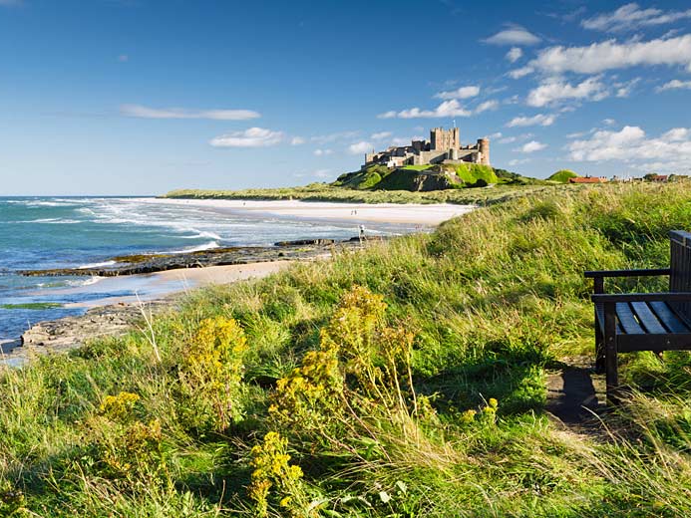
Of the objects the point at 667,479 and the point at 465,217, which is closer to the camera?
the point at 667,479

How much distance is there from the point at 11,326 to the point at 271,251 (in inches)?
543

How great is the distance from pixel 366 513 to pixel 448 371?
85.2 inches

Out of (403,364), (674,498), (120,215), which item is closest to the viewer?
(674,498)

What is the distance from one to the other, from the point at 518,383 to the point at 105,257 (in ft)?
84.9

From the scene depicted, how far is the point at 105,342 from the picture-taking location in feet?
27.7

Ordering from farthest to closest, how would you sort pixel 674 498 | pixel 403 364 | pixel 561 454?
pixel 403 364 > pixel 561 454 > pixel 674 498

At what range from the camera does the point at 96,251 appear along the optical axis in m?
29.6

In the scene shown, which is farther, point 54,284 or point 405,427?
point 54,284

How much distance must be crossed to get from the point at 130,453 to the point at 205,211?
71248mm

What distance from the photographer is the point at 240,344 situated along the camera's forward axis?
4.15 m

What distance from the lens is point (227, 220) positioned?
5229 cm

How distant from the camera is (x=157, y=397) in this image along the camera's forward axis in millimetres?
4804

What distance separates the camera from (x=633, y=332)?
397 cm

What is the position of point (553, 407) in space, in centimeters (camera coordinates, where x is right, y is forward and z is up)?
(160, 418, -114)

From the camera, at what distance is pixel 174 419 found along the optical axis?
436cm

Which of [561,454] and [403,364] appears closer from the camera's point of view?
[561,454]

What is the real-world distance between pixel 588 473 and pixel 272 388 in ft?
9.15

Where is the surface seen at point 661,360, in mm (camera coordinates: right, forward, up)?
(2634, 4542, -843)

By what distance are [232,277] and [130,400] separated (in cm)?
1456

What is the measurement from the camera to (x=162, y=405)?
457 cm

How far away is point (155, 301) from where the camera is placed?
46.0 feet

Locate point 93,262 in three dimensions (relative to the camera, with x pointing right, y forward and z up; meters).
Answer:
(-11.51, 25.04, -0.16)
